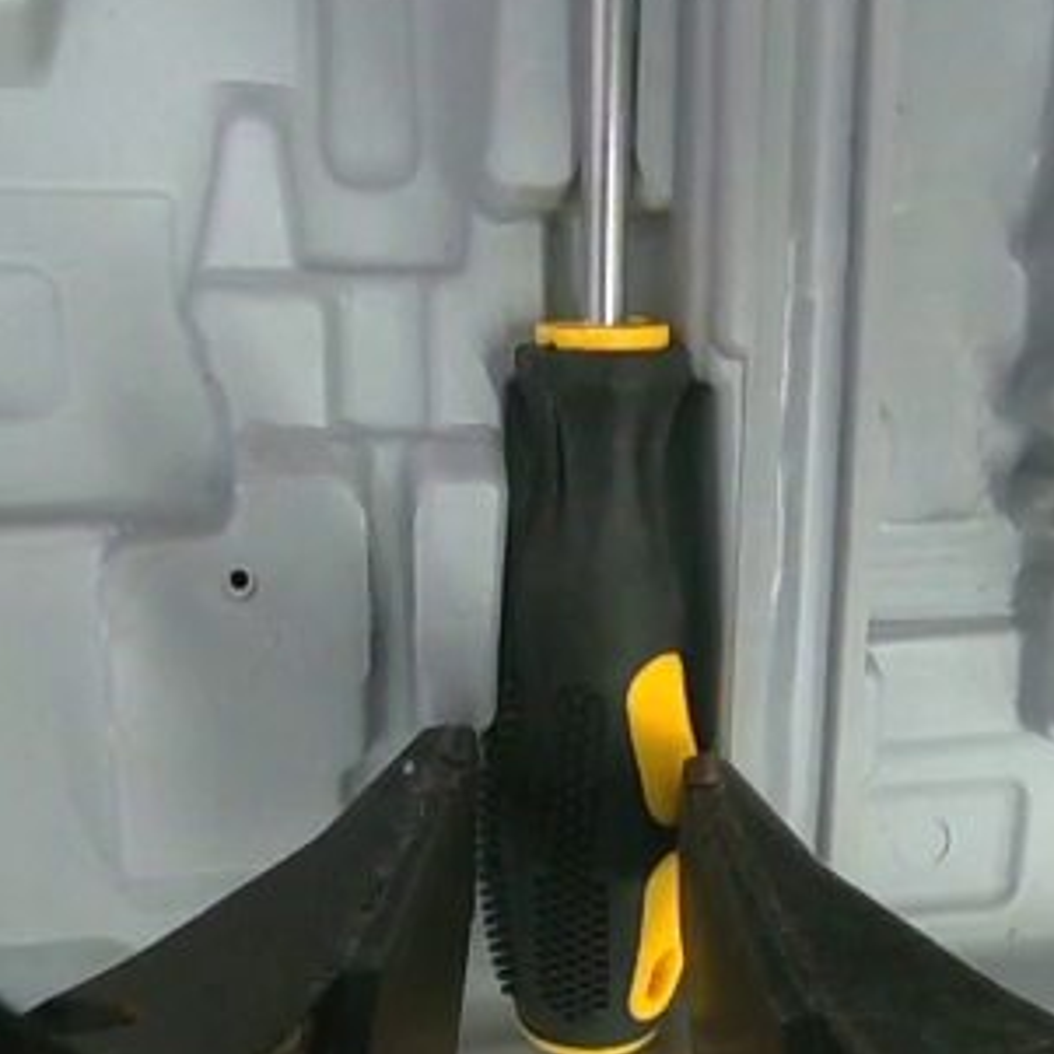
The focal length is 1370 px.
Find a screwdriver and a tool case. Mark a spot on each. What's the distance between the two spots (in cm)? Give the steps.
Screwdriver: pixel (607, 407), depth ≈ 14.1 cm
Tool case: pixel (15, 169), depth ≈ 13.9 cm
Offset in the image plane ≈ 6.5 cm
Depth offset = 14.1 - 13.9 = 0.2 cm
Total distance = √(offset in the image plane² + depth offset²) = √(6.5² + 0.2²) = 6.5 cm
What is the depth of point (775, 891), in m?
0.101
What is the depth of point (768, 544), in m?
0.146
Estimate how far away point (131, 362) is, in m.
0.145
